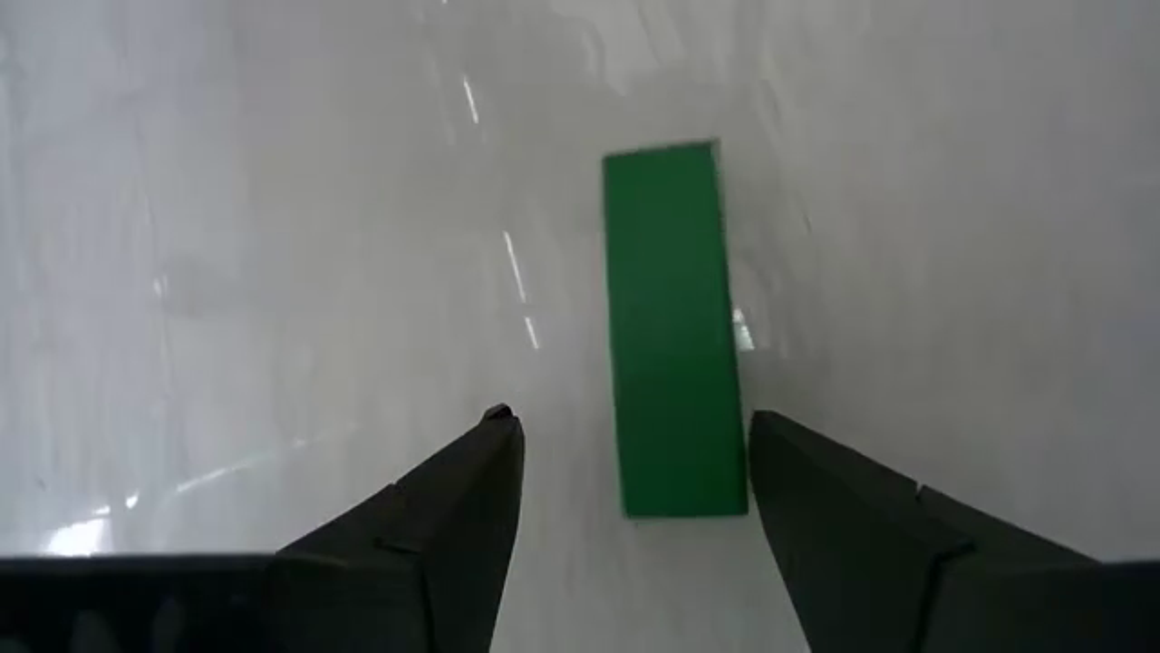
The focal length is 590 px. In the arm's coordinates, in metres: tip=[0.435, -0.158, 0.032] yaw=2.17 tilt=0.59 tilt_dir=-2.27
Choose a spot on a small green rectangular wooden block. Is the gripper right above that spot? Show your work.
Small green rectangular wooden block: at (675, 327)
Going straight down, the gripper lands at: (641, 435)
Gap right in the image ≈ 0.008 m
Gap up in the image ≈ 0.020 m
Image right, in the arm's axes = (cos(yaw), sin(yaw)) = (cos(2.17), sin(2.17)) = (-0.564, 0.826)
Image up, in the arm's axes = (-sin(yaw), cos(yaw)) = (-0.826, -0.564)
Move = gap right × image right + gap up × image up = 0.008 × (-0.564, 0.826) + 0.020 × (-0.826, -0.564) = (-0.021, -0.005) m
New position = tip + move = (0.435, -0.158) + (-0.021, -0.005) = (0.414, -0.163) m
Distance to move = √((-0.021)² + (-0.005)²) = 0.022 m
Lined up (within 0.02 m)? 0.022 ≥ 0.02, so no
